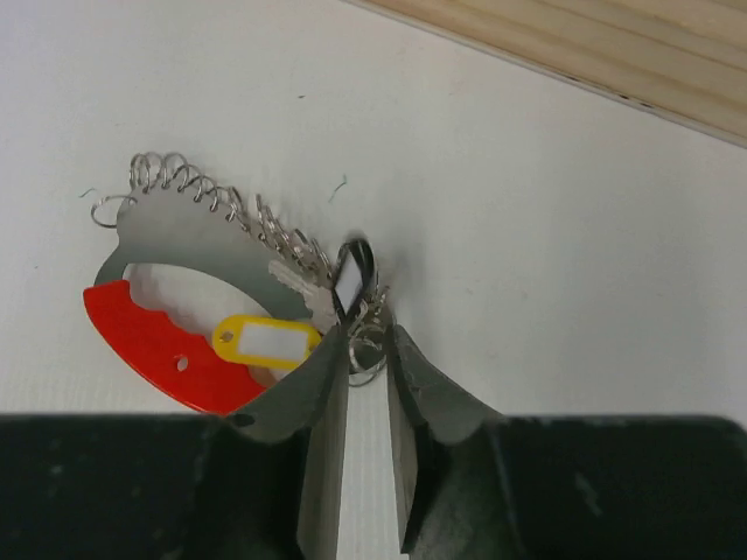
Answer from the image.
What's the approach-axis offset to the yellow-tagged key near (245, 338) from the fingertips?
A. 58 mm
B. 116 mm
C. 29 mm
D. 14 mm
C
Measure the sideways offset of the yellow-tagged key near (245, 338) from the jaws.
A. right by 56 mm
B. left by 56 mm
B
